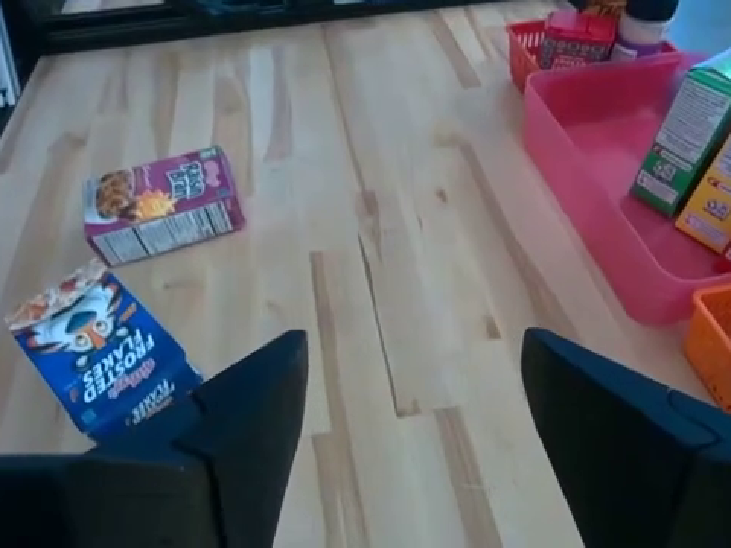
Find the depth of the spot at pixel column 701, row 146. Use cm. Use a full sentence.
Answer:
The depth of the spot at pixel column 701, row 146 is 36.4 centimetres.
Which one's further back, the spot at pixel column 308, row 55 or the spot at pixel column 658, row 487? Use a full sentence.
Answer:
For the spot at pixel column 308, row 55 versus the spot at pixel column 658, row 487, the deeper object is the spot at pixel column 308, row 55.
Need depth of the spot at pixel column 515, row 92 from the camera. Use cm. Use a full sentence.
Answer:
The camera's distance to the spot at pixel column 515, row 92 comes out to 55.4 centimetres.
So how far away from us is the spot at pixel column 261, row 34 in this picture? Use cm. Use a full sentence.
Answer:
The distance from the camera to the spot at pixel column 261, row 34 is 66.3 centimetres.
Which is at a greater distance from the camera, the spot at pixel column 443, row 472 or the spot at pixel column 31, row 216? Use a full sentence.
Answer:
Checking the spot at pixel column 443, row 472 against the spot at pixel column 31, row 216, the farther from the camera turns out to be the spot at pixel column 31, row 216.
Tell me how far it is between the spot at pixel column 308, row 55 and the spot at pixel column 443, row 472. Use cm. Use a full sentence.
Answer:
The vector from the spot at pixel column 308, row 55 to the spot at pixel column 443, row 472 has a length of 52.4 centimetres.
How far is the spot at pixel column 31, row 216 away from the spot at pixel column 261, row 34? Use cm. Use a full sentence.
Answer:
As the crow flies, the spot at pixel column 31, row 216 to the spot at pixel column 261, row 34 is 37.4 centimetres.
